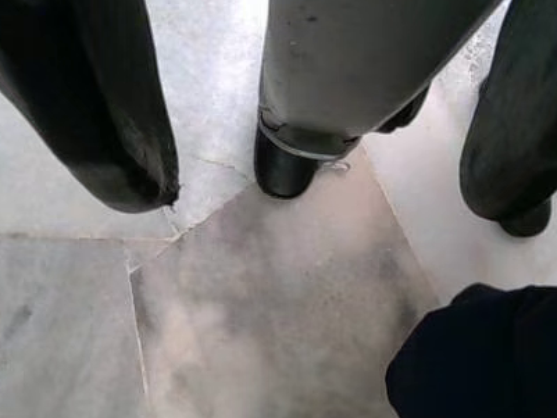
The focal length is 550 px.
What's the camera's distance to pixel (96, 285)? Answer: 604 millimetres
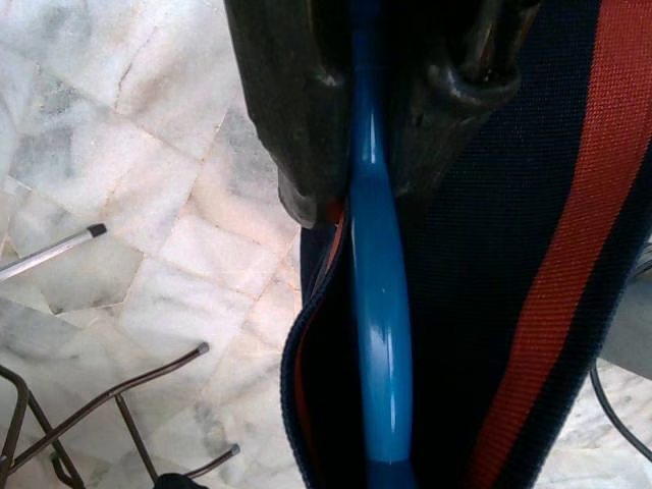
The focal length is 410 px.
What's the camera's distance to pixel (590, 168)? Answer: 86 millimetres
